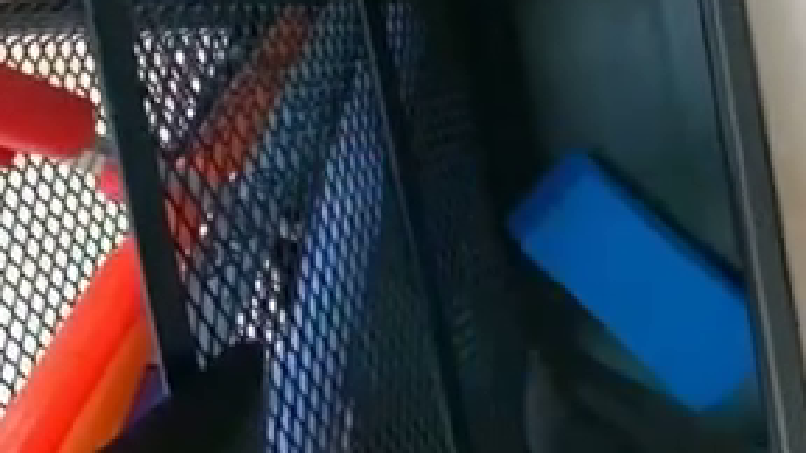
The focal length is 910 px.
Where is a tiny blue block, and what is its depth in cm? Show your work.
Location: (647, 286)
Edge pixels: (605, 324), (685, 242)
Apparent span = sqrt((685 - 605)^2 + (324 - 242)^2) = 115 px
Physical span ≈ 2.0 cm
Distance = focal length * physical span / apparent span = 910 * 2.0 / 115 = 15.8 cm
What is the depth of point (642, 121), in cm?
16.1
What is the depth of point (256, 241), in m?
0.121
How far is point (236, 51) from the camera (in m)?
0.122
